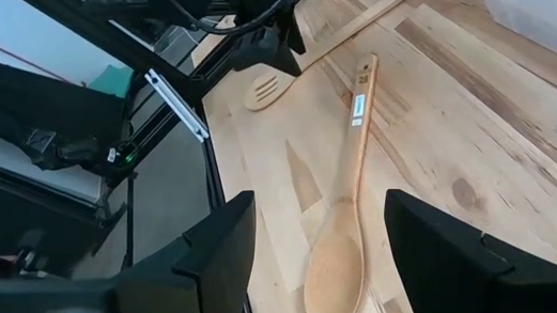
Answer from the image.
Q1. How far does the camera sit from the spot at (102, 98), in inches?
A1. 136.2

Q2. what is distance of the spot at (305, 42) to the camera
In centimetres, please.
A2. 52.7

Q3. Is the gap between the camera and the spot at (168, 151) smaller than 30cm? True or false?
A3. false

